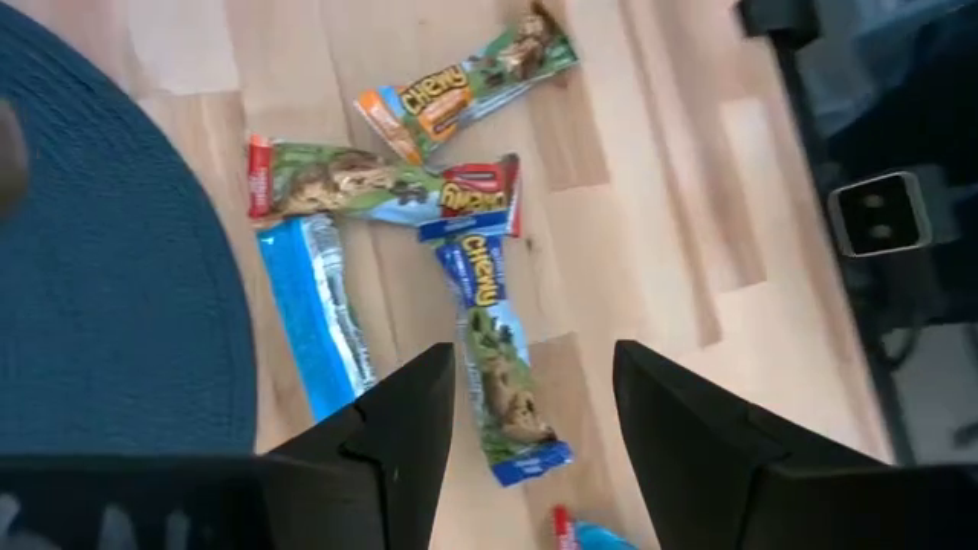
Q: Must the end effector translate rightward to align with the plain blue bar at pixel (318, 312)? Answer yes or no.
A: no
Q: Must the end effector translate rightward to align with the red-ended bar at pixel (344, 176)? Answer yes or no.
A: no
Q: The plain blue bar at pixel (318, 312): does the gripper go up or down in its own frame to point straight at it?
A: down
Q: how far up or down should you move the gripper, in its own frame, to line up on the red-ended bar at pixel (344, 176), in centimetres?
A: up by 2.5
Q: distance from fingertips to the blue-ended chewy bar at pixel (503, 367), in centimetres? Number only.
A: 11.5
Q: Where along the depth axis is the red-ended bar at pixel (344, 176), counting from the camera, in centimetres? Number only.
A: 21.4
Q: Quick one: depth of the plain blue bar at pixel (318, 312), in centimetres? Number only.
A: 20.2
